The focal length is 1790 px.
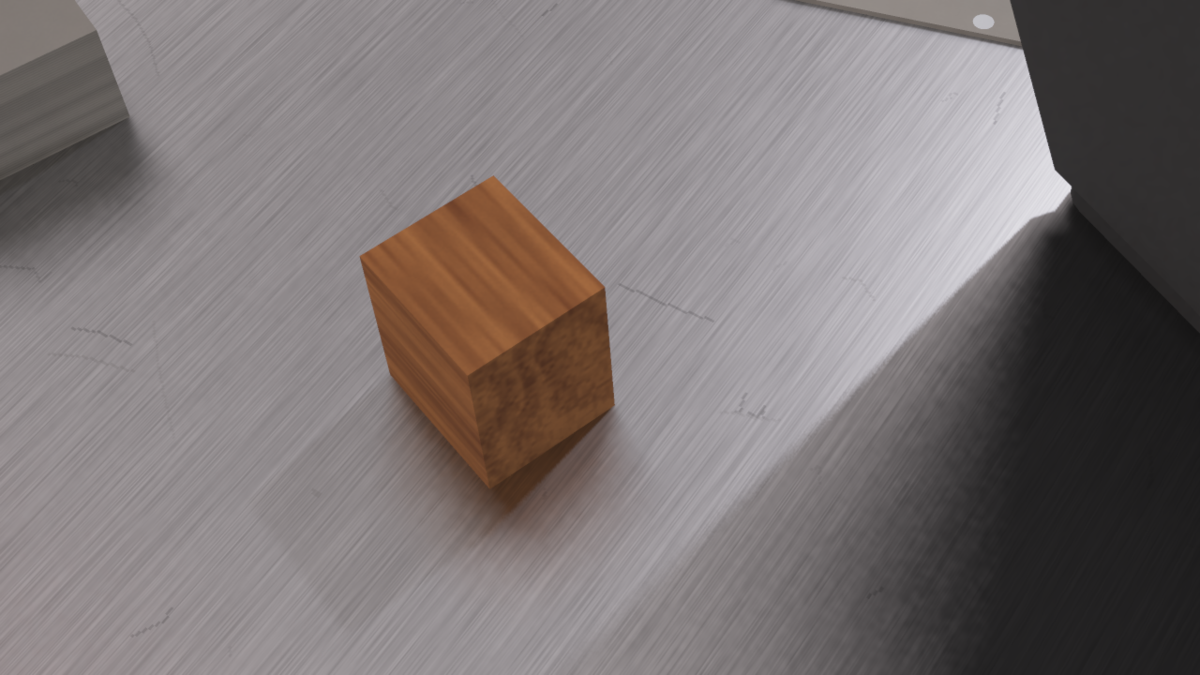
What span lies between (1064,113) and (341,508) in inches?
6.59

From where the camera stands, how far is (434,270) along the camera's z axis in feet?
1.15

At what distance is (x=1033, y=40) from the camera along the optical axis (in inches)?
13.66

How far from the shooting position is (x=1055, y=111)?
367mm

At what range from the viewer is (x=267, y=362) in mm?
391

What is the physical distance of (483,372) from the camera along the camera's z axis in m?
0.34

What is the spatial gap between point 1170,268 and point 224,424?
0.658 feet

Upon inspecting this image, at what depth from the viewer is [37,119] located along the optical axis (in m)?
0.42

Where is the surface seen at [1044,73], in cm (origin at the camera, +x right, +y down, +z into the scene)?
(8.8, -5.2, 35.5)

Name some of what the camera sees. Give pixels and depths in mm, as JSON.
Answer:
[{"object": "block", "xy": [492, 329], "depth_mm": 342}]

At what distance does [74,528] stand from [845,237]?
17.8 cm

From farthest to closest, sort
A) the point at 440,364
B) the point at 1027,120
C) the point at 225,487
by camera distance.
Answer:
the point at 1027,120, the point at 225,487, the point at 440,364

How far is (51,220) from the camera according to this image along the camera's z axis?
1.373 ft

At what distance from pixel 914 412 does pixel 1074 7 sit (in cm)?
9.8

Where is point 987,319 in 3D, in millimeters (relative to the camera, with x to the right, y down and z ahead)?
(84, -4, 388)

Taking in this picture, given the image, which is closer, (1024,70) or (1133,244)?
(1133,244)

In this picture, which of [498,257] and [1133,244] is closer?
[498,257]

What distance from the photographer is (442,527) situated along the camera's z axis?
14.35 inches
